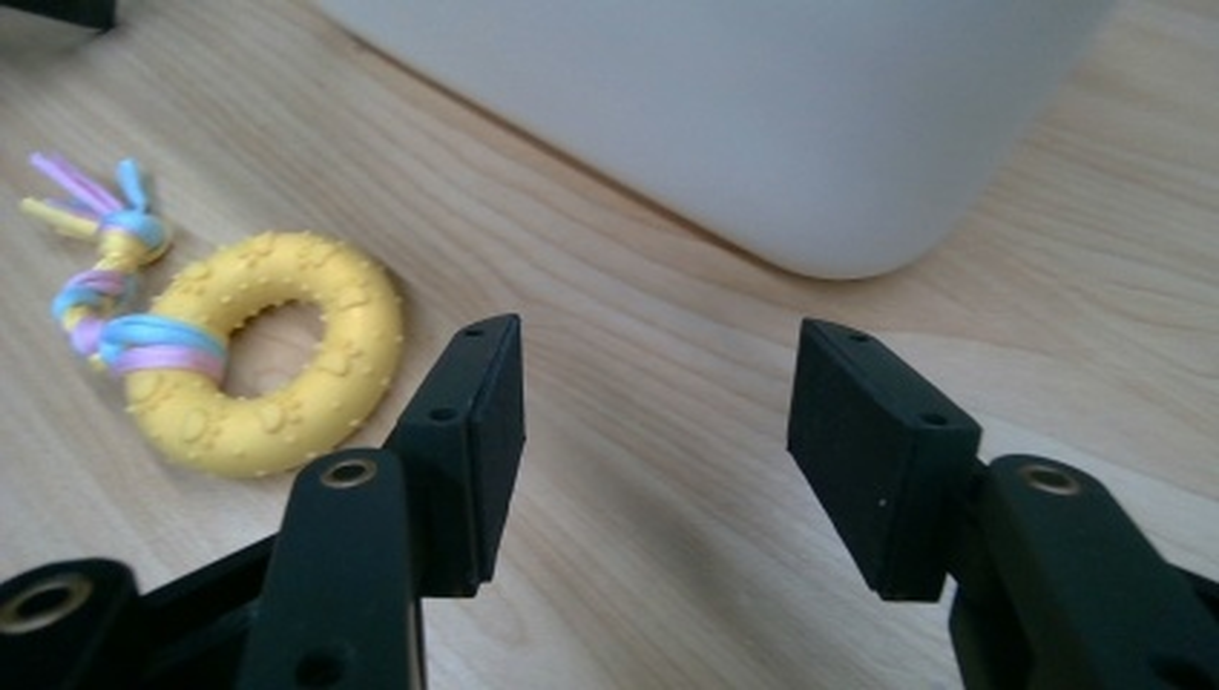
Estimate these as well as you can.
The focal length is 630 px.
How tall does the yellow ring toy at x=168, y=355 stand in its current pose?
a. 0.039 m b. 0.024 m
b. 0.024 m
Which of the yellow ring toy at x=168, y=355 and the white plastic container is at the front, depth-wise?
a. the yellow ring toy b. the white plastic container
b. the white plastic container
